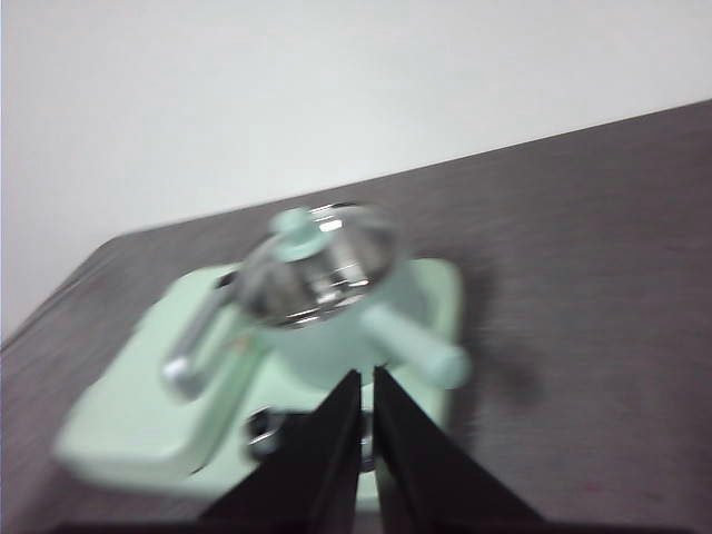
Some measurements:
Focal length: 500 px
Prompt: Which direction, left or right, aligns the end effector with the steamer seen at (335, 302)?
Response: Left, as far as I can tell.

Prompt: Would the hand remain short of the steamer seen at (335, 302) following a 11 centimeters forward move along its axis?
Response: Yes.

